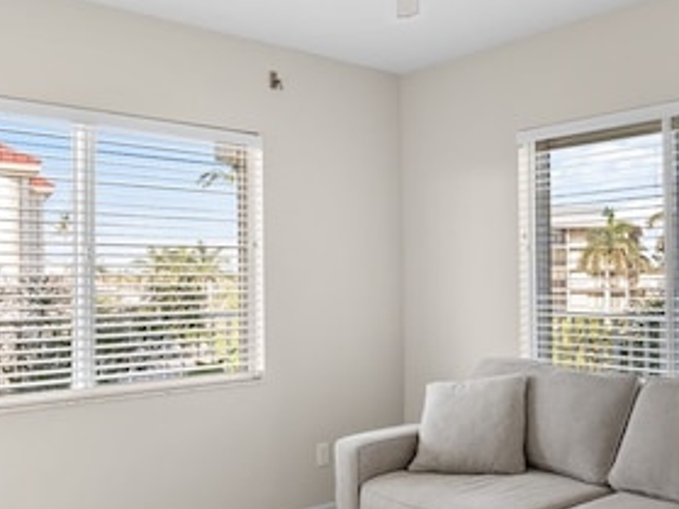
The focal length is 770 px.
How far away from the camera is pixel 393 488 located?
3.08 metres

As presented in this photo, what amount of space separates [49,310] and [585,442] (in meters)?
2.36

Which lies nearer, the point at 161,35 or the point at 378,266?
the point at 161,35

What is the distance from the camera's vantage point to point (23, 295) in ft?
11.3

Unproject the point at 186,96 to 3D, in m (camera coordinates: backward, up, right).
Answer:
(-3.87, 0.76, -0.72)

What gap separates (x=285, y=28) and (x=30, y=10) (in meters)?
1.11

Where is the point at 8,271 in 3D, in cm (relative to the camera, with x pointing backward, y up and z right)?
(-342, -8, -136)

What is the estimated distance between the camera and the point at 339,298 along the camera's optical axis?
439cm

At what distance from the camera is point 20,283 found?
345 centimetres

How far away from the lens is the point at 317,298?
4301 millimetres

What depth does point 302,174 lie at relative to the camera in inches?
168

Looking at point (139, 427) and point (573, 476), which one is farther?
point (139, 427)

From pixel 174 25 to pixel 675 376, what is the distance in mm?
2850

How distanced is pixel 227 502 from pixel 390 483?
1136mm

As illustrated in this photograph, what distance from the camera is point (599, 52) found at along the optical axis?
3.54 meters

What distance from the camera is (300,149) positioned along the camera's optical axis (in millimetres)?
4249

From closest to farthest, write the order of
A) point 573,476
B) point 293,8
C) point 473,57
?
point 573,476
point 293,8
point 473,57

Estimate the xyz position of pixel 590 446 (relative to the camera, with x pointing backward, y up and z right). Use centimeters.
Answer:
(-299, -78, 102)

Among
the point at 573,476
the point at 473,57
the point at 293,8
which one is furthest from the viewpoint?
the point at 473,57

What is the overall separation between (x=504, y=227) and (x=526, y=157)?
386mm

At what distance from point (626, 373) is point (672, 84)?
51.0 inches

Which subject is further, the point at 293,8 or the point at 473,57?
the point at 473,57

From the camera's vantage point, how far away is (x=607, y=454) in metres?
2.95
